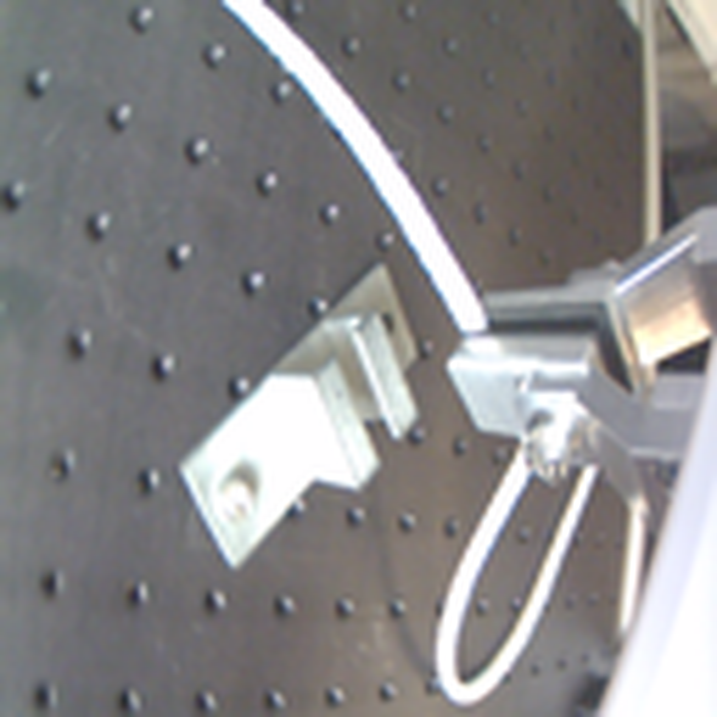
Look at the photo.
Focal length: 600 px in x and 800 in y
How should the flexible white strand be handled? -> Gently, avoiding sharp bends or kinks.
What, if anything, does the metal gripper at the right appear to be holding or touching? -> A white, cable-like strand.
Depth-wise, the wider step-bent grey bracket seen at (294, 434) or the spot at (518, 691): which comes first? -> the wider step-bent grey bracket seen at (294, 434)
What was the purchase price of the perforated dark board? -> The price of the board cannot be determined from the photo.
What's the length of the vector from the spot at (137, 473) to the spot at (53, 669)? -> about 0.048 m
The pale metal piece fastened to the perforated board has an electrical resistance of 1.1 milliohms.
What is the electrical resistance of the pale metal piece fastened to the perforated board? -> Its electrical resistance is 1.1 milliohms.
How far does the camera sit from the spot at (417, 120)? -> about 0.222 m
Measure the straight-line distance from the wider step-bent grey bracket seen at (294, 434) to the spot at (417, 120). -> about 0.105 m
